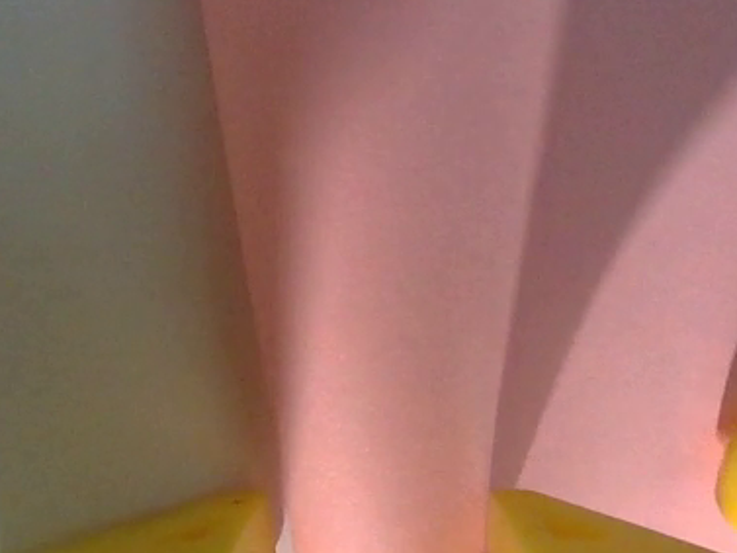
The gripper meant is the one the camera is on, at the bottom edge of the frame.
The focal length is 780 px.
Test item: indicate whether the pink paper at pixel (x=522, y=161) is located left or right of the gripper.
The pink paper at pixel (x=522, y=161)? right.

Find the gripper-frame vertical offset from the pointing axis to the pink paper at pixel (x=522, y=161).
You'd move 0.038 metres up.

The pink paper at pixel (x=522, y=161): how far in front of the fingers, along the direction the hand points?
Around 0.024 metres forward.

